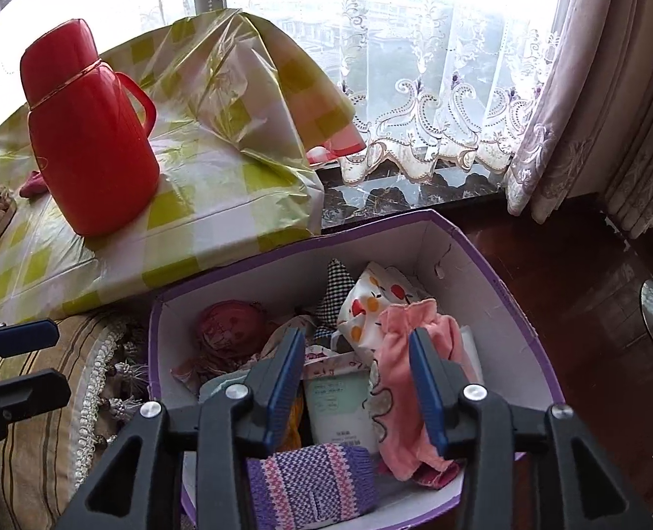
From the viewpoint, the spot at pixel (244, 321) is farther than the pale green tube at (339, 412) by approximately 6 centimeters.
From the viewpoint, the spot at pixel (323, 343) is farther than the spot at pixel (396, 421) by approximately 7 centimeters.
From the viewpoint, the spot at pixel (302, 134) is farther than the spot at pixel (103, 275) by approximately 23 centimeters.
